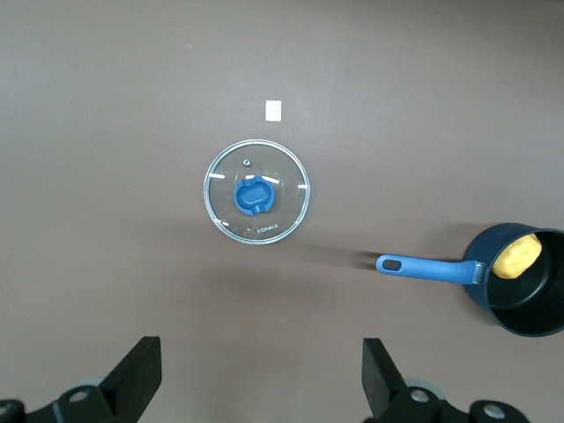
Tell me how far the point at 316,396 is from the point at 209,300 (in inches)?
10.39

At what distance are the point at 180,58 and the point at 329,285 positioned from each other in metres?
0.44

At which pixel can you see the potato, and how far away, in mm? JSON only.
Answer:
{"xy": [515, 256], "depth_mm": 527}

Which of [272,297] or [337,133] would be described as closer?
[337,133]

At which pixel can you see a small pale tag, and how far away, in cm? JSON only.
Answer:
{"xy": [274, 110], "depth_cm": 53.9}

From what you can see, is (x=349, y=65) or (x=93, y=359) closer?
(x=349, y=65)

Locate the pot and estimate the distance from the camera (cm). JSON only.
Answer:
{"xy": [529, 282], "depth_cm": 57.8}

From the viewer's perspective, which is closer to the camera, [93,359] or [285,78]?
[285,78]

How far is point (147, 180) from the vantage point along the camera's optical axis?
55.3cm

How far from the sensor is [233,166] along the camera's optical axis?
1.809 feet

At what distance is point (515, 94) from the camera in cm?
53.9

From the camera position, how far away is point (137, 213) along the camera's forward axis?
56.1 cm

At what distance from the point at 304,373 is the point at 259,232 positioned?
0.27 metres

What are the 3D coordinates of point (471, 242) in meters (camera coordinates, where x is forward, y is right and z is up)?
(0.576, 0.316, -0.047)

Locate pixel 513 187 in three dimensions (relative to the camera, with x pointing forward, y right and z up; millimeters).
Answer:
(562, 379, 47)

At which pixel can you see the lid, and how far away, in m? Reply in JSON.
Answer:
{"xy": [258, 192], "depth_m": 0.517}

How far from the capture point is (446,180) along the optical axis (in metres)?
0.56

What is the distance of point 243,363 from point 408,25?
621 millimetres

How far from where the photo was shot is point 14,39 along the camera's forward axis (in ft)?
1.70

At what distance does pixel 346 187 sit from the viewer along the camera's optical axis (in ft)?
1.83

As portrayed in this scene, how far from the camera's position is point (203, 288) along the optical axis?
58.3 centimetres
